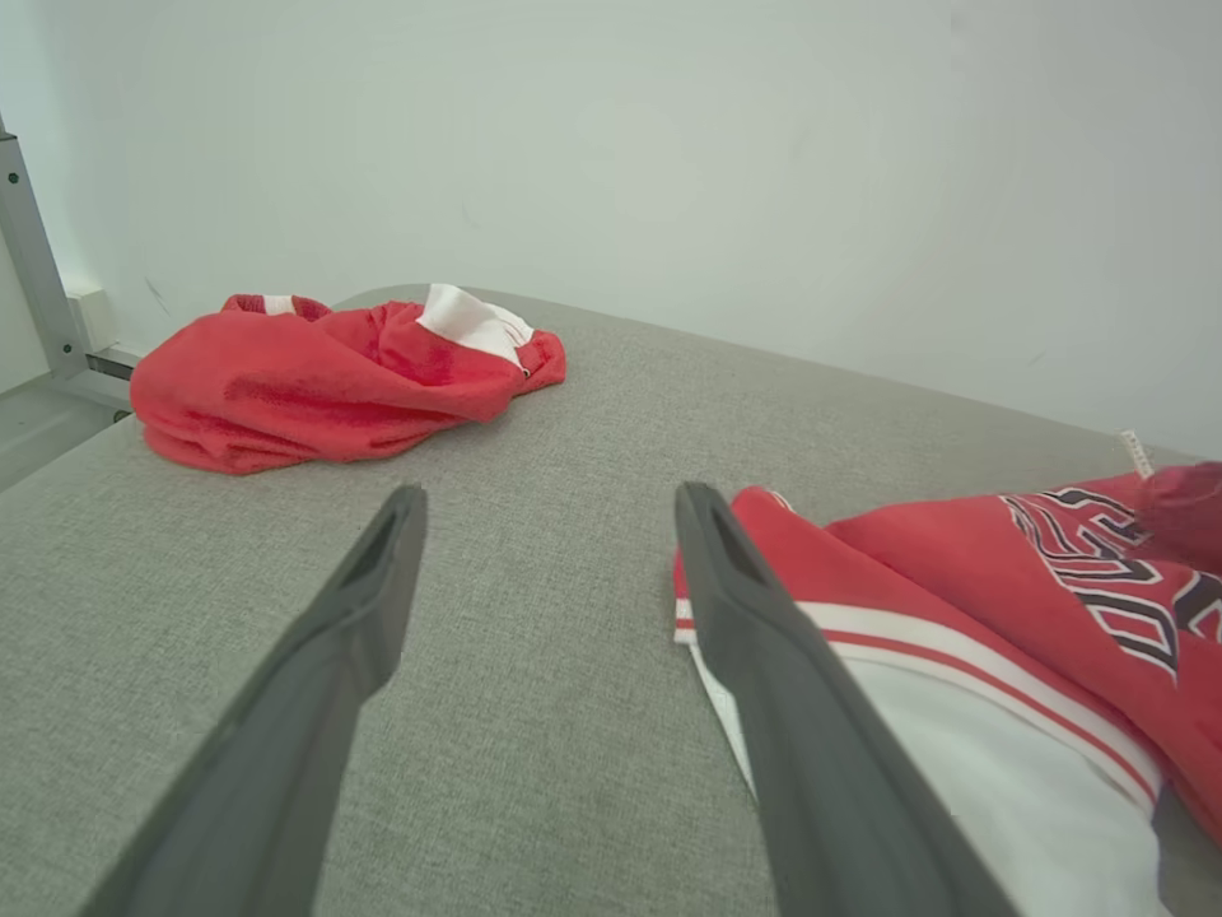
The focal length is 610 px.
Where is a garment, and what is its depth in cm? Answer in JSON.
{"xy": [285, 383], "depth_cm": 27.2}
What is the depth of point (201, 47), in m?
0.65
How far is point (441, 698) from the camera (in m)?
0.21
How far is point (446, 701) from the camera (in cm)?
20.7
